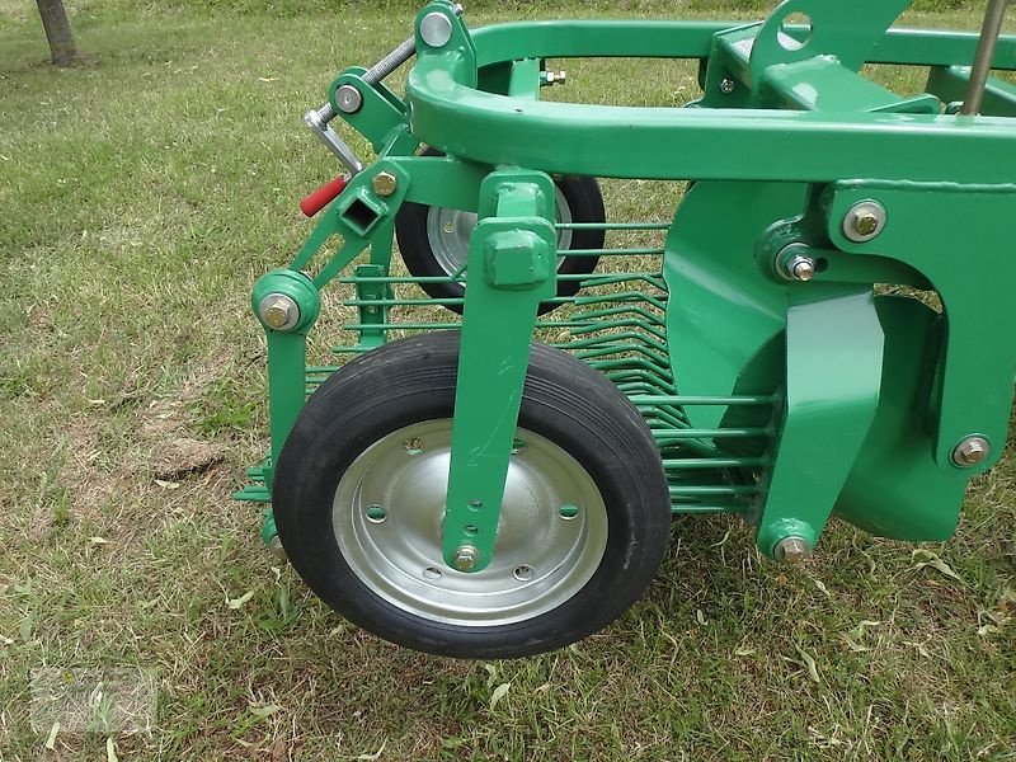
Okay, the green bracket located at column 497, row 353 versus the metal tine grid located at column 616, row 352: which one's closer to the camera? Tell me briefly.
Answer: It looks like the green bracket is nearer.
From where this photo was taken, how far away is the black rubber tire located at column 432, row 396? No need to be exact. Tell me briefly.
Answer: Roughly 1.2 m from the viewpoint.
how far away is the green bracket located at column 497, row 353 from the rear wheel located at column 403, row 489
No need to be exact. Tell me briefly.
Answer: Somewhere around 0.2 m.
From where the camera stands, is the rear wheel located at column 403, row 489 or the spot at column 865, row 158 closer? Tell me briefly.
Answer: That's the spot at column 865, row 158.
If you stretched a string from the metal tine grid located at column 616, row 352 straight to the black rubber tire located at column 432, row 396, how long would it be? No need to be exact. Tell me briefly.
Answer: 0.6 m
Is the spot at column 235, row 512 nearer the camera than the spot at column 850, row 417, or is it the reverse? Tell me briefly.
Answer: The spot at column 850, row 417.
